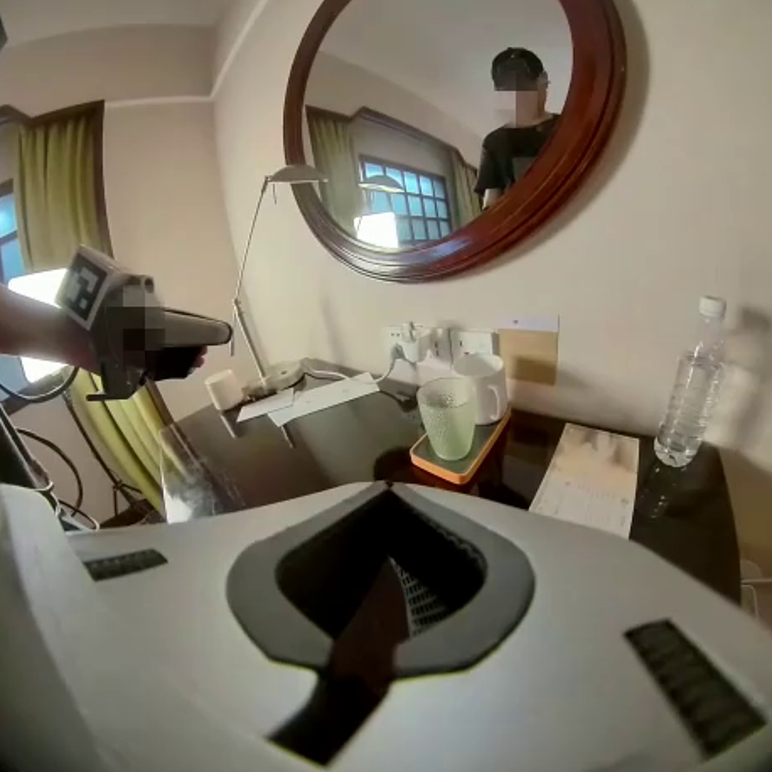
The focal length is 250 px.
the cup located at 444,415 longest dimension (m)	0.11
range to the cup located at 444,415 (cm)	31
